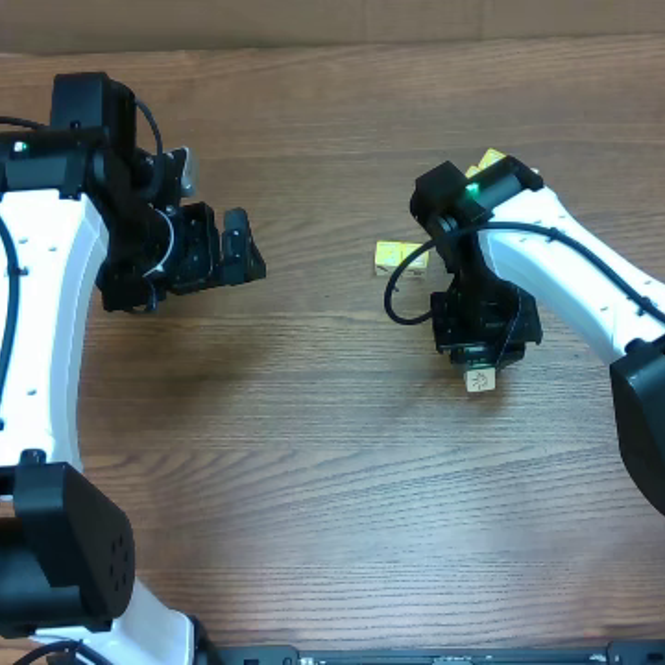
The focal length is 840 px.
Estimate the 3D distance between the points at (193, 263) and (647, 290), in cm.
35.8
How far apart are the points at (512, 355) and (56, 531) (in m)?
0.49
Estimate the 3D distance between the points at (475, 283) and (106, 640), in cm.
40.2
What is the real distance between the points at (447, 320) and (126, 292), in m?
0.30
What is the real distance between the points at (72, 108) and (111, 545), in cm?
31.5
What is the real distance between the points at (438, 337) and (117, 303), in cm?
29.4
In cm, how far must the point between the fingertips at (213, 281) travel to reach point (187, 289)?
9.0
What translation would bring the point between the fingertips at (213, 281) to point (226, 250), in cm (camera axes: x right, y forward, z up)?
2.8, -8.8, 2.1
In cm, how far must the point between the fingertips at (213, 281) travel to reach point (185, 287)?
9.5
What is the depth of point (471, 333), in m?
0.79
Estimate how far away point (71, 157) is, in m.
0.53
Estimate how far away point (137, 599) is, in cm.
59.4
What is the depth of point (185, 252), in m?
0.69
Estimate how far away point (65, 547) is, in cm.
43.7
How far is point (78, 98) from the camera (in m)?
0.61
